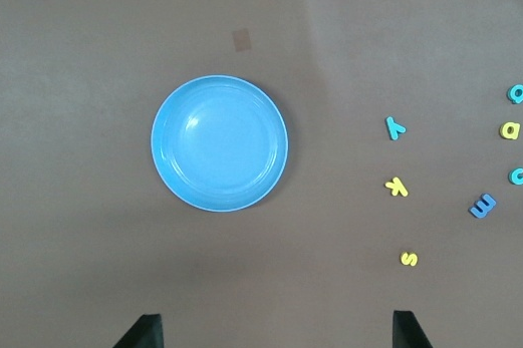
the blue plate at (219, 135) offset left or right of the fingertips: 4.6 inches left.
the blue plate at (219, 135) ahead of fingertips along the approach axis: 16.6 inches.
